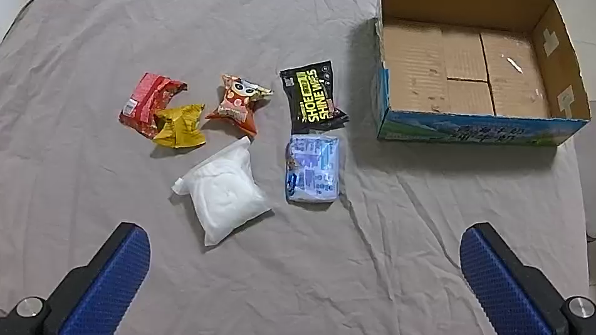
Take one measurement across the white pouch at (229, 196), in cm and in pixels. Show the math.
Actual size ≈ 10.4 cm
Edge pixels: (206, 159), (245, 222)
Size in pixels = sqrt((245 - 206)^2 + (222 - 159)^2) = 74 px
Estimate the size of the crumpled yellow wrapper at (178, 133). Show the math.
Actual size ≈ 6.8 cm
Edge pixels: (177, 106), (179, 149)
Size in pixels = sqrt((179 - 177)^2 + (149 - 106)^2) = 43 px
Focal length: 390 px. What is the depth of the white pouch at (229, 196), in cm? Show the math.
Depth = focal length * actual size / size in pixels = 390 * 10.4 / 74 = 54.8 cm
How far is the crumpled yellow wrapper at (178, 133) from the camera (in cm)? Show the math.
Depth = focal length * actual size / size in pixels = 390 * 6.8 / 43 = 61.7 cm
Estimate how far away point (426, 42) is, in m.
0.676
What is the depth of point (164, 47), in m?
0.683
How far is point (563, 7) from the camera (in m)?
1.751
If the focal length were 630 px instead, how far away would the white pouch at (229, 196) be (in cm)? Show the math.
Depth = focal length * actual size / size in pixels = 630 * 10.4 / 74 = 88.5 cm
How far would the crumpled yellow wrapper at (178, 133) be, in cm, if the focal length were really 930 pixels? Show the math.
Depth = focal length * actual size / size in pixels = 930 * 6.8 / 43 = 147.1 cm
